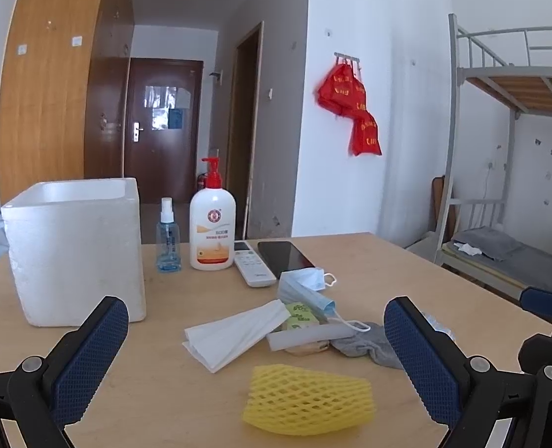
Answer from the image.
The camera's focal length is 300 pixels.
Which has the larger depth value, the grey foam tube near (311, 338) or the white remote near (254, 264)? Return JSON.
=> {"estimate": "white remote"}
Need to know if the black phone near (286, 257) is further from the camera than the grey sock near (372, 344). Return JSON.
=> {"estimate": true}
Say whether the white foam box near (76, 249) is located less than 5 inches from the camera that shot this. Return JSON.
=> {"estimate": false}
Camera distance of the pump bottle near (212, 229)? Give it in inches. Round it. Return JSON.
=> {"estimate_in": 20}
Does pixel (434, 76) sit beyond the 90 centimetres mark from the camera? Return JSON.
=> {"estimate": true}
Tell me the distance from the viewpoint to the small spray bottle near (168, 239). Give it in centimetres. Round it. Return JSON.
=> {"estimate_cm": 49}
